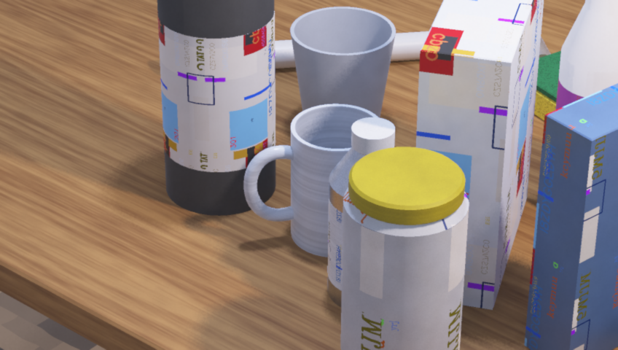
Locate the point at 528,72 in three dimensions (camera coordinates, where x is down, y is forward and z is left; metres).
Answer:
(-0.074, 1.239, -0.159)

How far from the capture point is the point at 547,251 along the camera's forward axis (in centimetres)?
114.3

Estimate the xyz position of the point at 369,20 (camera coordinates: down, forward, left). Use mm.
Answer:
(-128, 1427, -51)

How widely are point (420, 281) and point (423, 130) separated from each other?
0.386ft

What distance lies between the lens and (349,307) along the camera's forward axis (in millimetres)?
1144

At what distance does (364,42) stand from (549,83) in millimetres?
162

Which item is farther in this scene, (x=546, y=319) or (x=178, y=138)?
(x=178, y=138)

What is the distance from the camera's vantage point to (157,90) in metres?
1.506

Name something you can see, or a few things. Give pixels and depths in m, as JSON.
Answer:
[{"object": "box", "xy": [483, 121], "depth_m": 1.155}, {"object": "cup", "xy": [342, 70], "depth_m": 1.370}]

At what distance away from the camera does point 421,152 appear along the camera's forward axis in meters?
1.137

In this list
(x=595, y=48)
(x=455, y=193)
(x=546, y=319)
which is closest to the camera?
(x=455, y=193)

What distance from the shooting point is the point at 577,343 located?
1.163 meters

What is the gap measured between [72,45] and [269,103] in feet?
1.080

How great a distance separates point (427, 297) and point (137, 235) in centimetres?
29.0

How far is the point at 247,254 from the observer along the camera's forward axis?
1.292 m

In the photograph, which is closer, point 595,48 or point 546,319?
point 546,319

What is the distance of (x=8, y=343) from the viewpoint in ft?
8.476

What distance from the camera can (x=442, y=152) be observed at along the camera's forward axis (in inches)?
46.30
